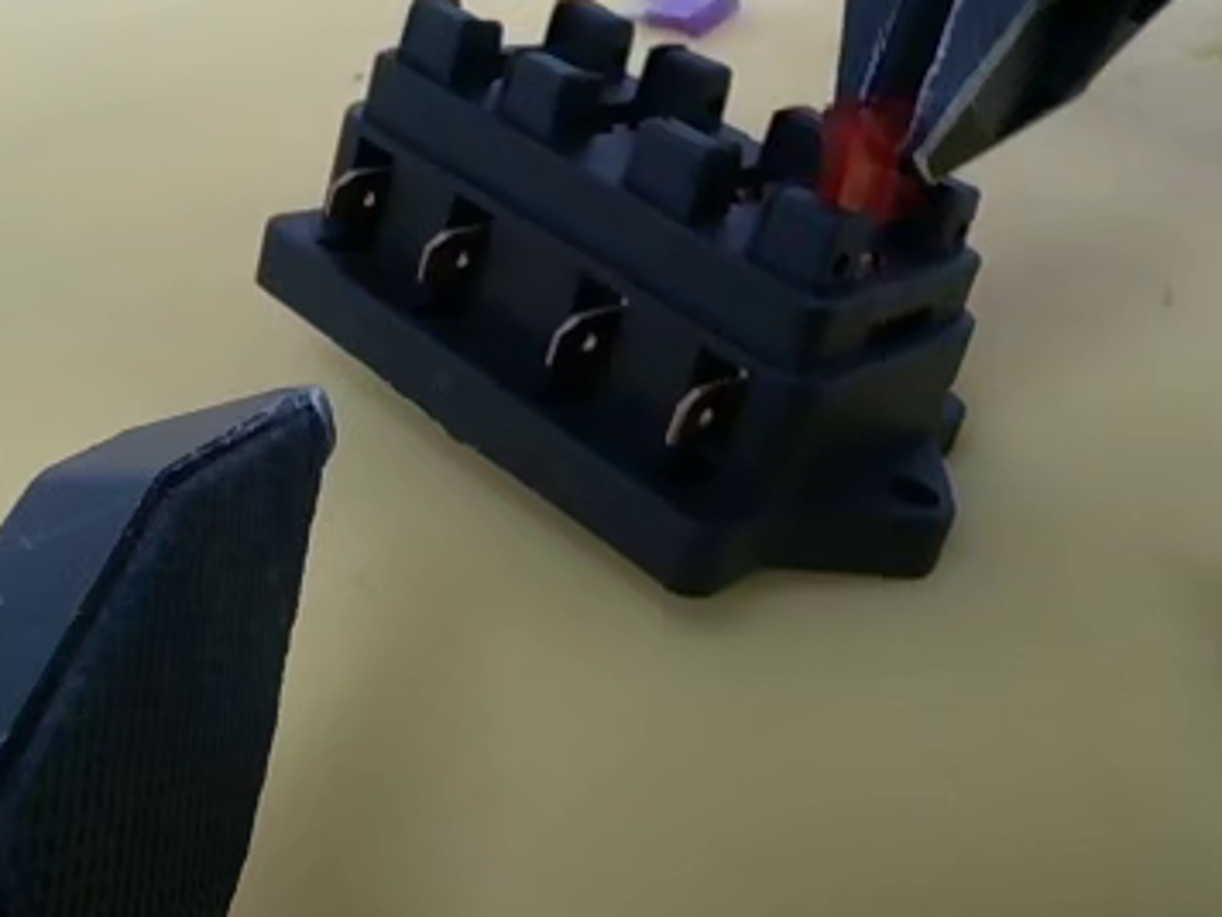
Question: For my lab report, what is the width of the black fuse box at (612, 286), in mm?
Answer: 40 mm

Question: What's the span of the black fuse box at (612, 286) along its longest direction, in mm?
Answer: 75 mm

Question: distance camera the black fuse box at (612, 286)
(Unit: mm)
Answer: 133 mm

